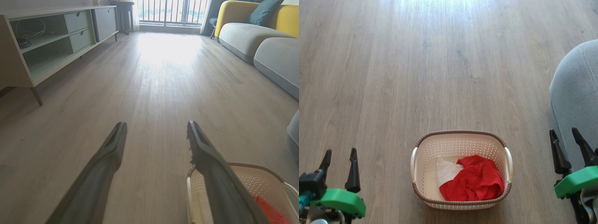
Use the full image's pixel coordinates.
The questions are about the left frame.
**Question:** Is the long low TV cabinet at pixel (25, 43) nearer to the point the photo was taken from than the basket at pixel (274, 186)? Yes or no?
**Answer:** no

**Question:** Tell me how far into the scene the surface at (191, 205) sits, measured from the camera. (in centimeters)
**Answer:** 37.0 cm

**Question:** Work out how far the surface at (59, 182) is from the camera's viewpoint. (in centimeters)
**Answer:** 60.5 cm

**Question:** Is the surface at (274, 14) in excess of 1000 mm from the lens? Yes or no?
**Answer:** yes

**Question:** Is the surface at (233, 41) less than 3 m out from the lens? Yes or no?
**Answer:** yes

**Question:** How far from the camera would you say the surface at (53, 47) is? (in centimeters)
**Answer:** 127.6 cm

